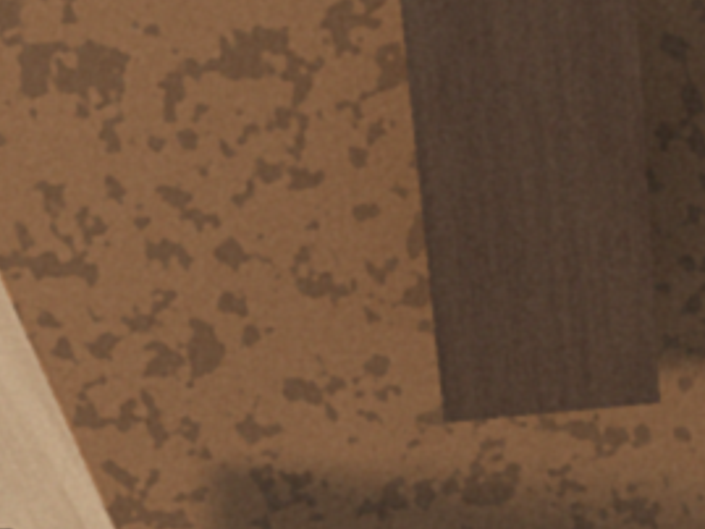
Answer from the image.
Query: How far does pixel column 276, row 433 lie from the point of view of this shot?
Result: 14.9 cm
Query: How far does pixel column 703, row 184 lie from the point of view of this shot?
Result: 13.7 cm
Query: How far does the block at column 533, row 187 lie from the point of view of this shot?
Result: 11.4 cm
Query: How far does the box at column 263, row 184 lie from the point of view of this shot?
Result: 14.0 cm
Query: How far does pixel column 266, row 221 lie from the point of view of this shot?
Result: 14.1 cm
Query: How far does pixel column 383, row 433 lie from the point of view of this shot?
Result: 14.8 cm
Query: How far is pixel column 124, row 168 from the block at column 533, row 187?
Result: 5.3 cm
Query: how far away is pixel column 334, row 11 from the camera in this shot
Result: 13.3 cm
